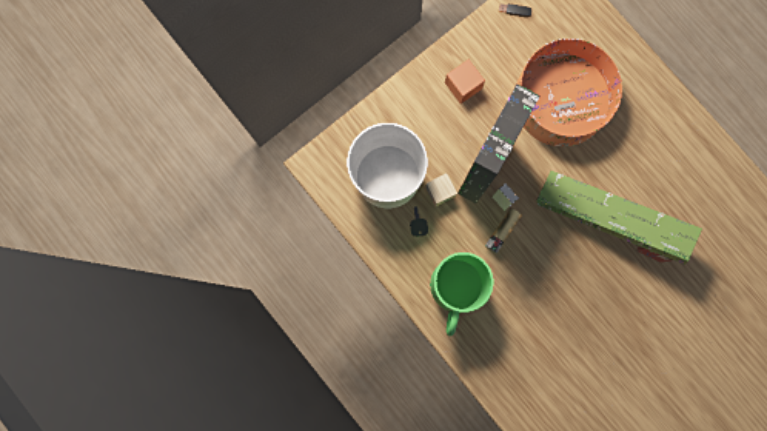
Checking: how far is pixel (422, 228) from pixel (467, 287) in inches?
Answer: 4 inches
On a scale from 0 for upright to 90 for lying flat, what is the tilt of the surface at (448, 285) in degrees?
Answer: 90°
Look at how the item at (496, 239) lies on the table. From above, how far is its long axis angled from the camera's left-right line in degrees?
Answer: 55°
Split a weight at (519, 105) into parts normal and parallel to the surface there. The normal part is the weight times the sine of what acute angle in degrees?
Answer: 90°
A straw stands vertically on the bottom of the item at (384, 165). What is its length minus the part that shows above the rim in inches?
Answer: 4 inches
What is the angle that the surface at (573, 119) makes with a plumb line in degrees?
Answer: 90°
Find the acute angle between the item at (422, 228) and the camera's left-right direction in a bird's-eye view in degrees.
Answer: 82°
